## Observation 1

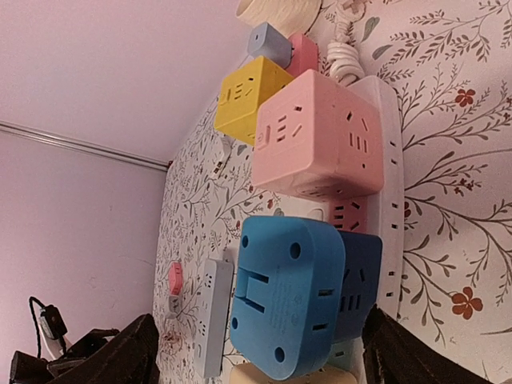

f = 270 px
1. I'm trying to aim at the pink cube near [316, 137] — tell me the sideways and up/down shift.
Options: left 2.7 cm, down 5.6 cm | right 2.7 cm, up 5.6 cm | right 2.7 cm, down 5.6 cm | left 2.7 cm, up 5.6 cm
right 2.7 cm, up 5.6 cm
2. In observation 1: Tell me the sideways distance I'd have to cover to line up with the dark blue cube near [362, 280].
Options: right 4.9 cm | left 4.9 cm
right 4.9 cm
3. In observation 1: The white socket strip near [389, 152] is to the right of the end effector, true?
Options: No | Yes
Yes
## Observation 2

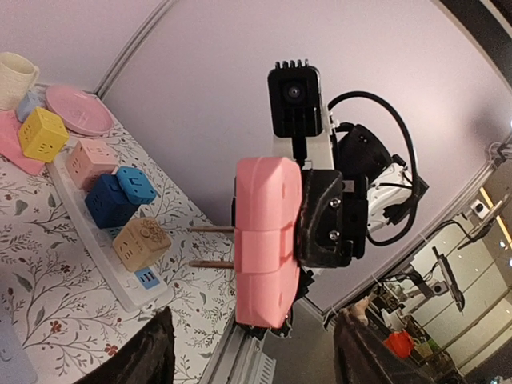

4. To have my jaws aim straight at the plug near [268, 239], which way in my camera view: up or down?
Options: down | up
up
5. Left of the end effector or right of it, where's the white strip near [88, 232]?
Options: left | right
left
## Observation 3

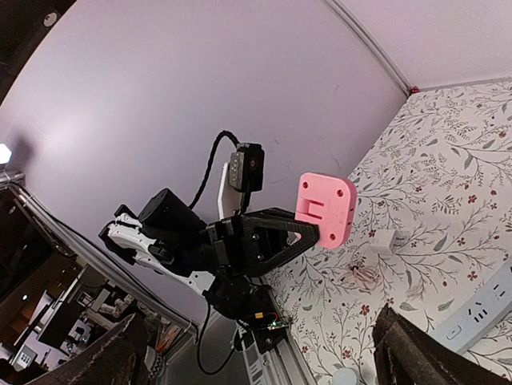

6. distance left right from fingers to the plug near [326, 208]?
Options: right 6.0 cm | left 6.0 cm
right 6.0 cm
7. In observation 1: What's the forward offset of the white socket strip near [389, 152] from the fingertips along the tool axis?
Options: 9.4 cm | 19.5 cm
9.4 cm
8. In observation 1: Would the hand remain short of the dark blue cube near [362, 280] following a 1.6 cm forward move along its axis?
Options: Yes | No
Yes
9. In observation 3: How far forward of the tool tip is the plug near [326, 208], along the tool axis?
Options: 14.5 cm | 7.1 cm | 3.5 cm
14.5 cm
